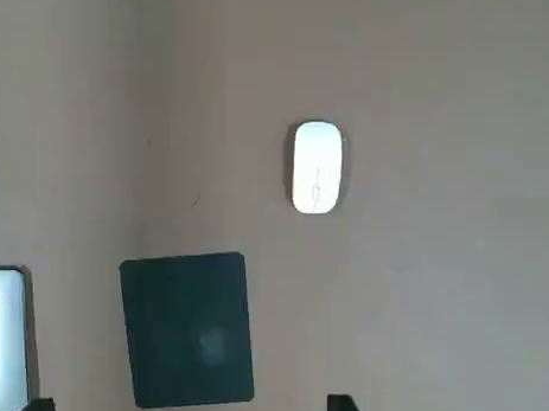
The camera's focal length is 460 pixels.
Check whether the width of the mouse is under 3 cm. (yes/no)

No

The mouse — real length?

11.5 cm

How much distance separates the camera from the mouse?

57.4 cm

